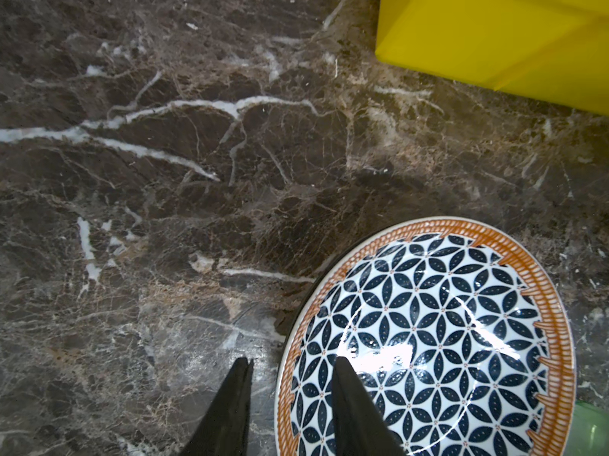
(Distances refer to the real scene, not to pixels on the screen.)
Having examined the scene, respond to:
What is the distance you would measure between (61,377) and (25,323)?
39 mm

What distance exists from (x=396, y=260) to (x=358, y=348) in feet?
0.206

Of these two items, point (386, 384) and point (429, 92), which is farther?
point (429, 92)

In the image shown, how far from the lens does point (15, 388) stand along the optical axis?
15.3 centimetres

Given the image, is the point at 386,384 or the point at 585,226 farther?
the point at 585,226

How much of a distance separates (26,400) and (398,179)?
0.291 meters

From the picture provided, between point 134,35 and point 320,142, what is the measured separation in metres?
0.140

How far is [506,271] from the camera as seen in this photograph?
0.184 meters

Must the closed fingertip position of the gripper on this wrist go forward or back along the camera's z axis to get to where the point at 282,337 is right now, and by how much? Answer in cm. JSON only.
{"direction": "forward", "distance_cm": 9.3}

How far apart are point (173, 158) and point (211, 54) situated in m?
0.072

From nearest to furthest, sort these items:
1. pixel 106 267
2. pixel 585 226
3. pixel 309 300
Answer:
pixel 309 300 < pixel 106 267 < pixel 585 226

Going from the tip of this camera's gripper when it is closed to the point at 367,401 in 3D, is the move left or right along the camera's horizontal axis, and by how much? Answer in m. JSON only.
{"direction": "right", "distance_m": 0.023}

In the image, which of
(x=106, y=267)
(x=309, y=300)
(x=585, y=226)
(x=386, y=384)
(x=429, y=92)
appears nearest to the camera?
(x=309, y=300)

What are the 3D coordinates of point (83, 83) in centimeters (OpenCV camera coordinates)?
(-14.2, -8.7, 15.7)

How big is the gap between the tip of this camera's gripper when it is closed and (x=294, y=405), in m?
0.074

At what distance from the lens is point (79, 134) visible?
0.157 metres

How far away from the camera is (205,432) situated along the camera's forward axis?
0.201 feet

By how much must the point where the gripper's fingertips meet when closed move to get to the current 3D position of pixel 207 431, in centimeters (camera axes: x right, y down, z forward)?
(-1.8, -0.4, -3.3)

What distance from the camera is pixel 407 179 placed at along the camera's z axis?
205mm

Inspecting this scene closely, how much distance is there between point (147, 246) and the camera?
167 millimetres

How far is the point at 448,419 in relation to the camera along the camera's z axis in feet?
0.651

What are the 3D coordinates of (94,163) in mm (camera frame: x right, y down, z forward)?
(-137, -39, 160)

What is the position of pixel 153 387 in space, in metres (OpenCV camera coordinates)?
(-0.103, 0.102, 0.170)

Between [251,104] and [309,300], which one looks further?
[251,104]

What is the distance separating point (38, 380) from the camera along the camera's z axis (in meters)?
0.156

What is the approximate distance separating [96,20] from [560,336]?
36.6 cm

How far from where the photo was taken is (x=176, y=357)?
6.79 inches
